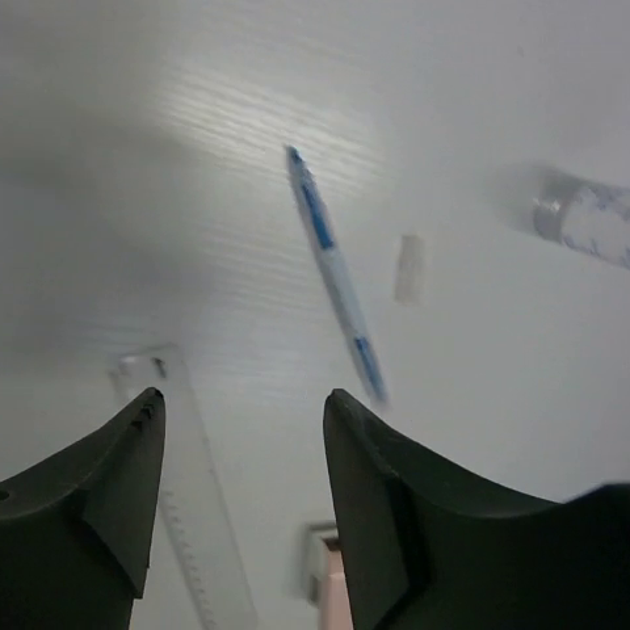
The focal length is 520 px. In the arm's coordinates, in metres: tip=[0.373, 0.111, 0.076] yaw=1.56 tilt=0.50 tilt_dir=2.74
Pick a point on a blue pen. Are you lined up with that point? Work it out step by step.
Blue pen: pixel (332, 268)
Spot straight below the gripper: (203, 296)
Offset right in the image ≈ 0.061 m
Offset up in the image ≈ 0.009 m
Image right, in the arm's axes = (cos(yaw), sin(yaw)) = (cos(1.56), sin(1.56)) = (0.011, 1.000)
Image up, in the arm's axes = (-sin(yaw), cos(yaw)) = (-1.000, 0.011)
Move = offset right × image right + offset up × image up = 0.061 × (0.011, 1.000) + 0.009 × (-1.000, 0.011) = (-0.008, 0.061) m
Goal = tip + move = (0.373, 0.111) + (-0.008, 0.061) = (0.365, 0.172) m
Length of the move = √((-0.008)² + 0.061²) = 0.062 m
Lined up (within 0.02 m)? 0.062 ≥ 0.02, so no
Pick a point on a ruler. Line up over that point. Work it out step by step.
Ruler: pixel (193, 508)
Spot straight below the gripper: (203, 296)
Offset right in the image ≈ -0.010 m
Offset up in the image ≈ -0.122 m
Image right, in the arm's axes = (cos(yaw), sin(yaw)) = (cos(1.56), sin(1.56)) = (0.011, 1.000)
Image up, in the arm's axes = (-sin(yaw), cos(yaw)) = (-1.000, 0.011)
Move = offset right × image right + offset up × image up = -0.010 × (0.011, 1.000) + (-0.122) × (-1.000, 0.011) = (0.122, -0.011) m
Goal = tip + move = (0.373, 0.111) + (0.122, -0.011) = (0.495, 0.100) m
Length of the move = √(0.122² + (-0.011)²) = 0.122 m
Lined up to begin with (within 0.02 m)? 0.122 ≥ 0.02, so no
